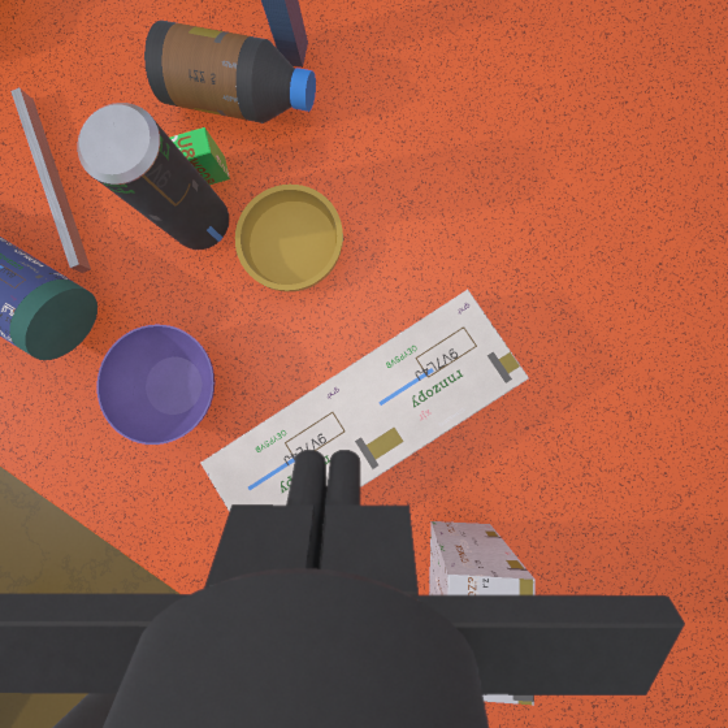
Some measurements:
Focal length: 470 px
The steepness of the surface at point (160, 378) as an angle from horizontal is 0 deg.
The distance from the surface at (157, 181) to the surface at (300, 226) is 13 centimeters.
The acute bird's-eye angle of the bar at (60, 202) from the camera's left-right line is 68 deg.
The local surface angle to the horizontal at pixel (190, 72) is 37 deg.
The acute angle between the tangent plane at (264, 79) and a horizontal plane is 44 deg.
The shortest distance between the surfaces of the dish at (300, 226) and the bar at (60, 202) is 14 centimeters.
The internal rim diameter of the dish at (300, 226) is 8 centimeters.
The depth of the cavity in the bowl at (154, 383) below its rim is 3 centimeters.
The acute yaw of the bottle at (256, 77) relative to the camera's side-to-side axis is 14 deg.
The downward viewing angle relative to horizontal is 84 deg.
